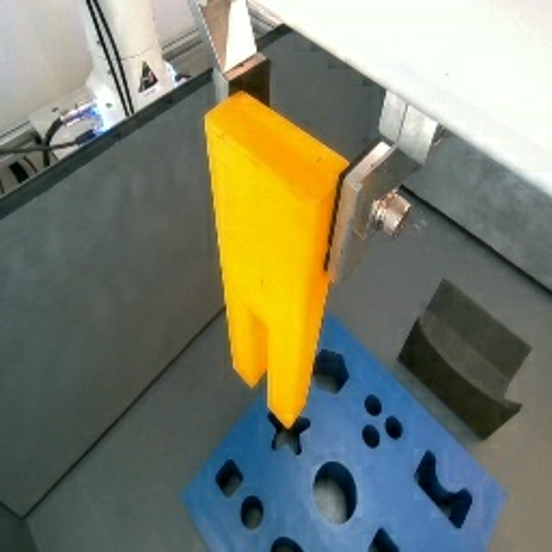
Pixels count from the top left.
Q: how far away is the surface at (229,462) from the camera in this shot
In m, please.
A: 0.347m
Q: Is the surface at (186,473) further away from the camera than the surface at (246,141)?
A: yes
Q: So how far away from us is the surface at (438,527) in this picture, in m?
A: 0.315m
Q: I'm trying to tell which is farther from the camera, the surface at (468,35) or the surface at (169,449).
A: the surface at (169,449)
Q: Is the surface at (70,296) at less than 0.2m from the camera?
A: no
Q: What's the distance between the surface at (186,473) and the surface at (468,35), in m?
A: 0.401m
Q: If I drew a straight line from the surface at (169,449) to the surface at (70,296), how long would it be, in m?
A: 0.174m
Q: How far is the surface at (229,462) away from the surface at (246,141), in m?
A: 0.290m
